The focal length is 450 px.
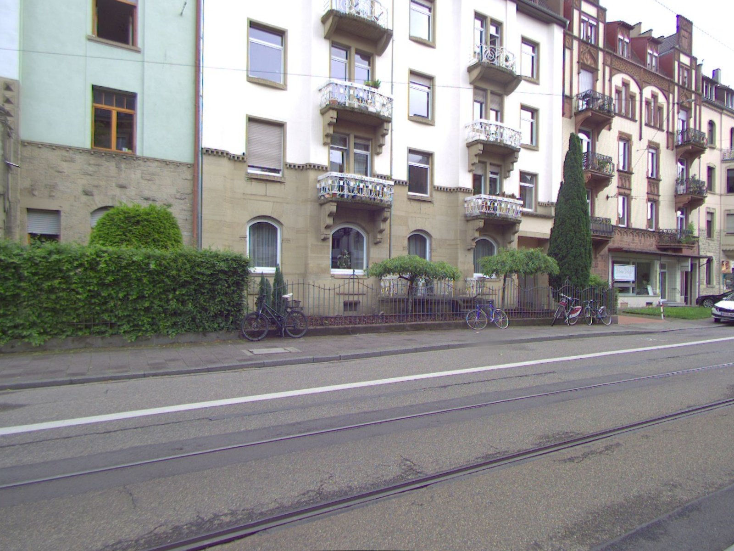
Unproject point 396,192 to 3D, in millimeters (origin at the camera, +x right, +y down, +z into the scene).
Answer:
(1318, -3595, 20409)

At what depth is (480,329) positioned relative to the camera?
13.3 m

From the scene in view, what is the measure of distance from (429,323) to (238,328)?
567 centimetres

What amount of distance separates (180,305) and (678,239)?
3379 centimetres

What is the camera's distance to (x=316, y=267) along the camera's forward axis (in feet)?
59.0

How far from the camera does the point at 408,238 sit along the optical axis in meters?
21.6

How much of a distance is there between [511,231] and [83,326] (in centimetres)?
1929

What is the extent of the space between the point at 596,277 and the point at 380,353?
18.6 metres

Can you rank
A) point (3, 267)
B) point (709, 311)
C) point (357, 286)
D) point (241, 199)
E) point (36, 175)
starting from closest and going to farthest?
point (3, 267), point (36, 175), point (241, 199), point (357, 286), point (709, 311)

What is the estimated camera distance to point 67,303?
897 cm

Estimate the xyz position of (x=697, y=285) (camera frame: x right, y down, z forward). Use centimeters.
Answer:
(2532, 78, 3463)

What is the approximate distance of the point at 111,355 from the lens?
826 cm

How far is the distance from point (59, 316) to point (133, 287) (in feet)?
5.15

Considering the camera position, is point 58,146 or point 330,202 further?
point 330,202

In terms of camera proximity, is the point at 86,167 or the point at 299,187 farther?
the point at 299,187

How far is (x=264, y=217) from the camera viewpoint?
57.4 feet

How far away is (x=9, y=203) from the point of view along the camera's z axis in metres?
12.8

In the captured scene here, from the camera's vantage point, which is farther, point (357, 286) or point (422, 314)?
point (357, 286)

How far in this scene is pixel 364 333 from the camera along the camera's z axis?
38.8 feet

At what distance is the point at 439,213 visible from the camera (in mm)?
21743

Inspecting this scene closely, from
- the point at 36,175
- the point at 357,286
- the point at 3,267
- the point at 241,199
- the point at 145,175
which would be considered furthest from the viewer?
the point at 357,286

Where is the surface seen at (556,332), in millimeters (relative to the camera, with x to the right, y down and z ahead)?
(5619, 1613, 13372)

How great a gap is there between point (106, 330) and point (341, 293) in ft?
33.1
